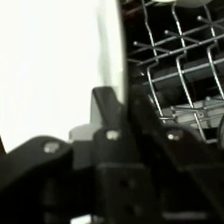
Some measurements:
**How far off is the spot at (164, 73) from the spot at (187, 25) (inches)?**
2.8 inches

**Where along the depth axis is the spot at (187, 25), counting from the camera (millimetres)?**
599 millimetres

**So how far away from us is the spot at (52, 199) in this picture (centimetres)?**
12.2 centimetres

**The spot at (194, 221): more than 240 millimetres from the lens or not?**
No

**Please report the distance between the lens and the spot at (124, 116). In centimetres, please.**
14.9 centimetres

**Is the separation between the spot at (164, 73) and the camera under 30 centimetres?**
No

